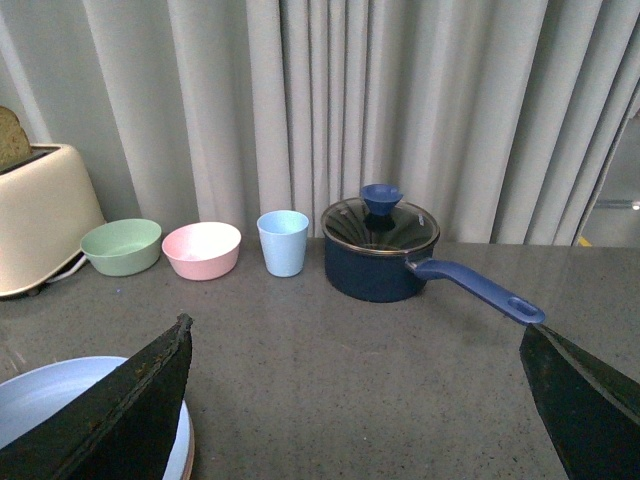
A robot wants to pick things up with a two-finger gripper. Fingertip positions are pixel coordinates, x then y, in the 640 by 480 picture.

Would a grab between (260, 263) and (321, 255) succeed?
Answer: No

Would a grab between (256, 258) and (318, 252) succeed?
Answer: No

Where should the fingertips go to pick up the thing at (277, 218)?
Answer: [[254, 239], [312, 237]]

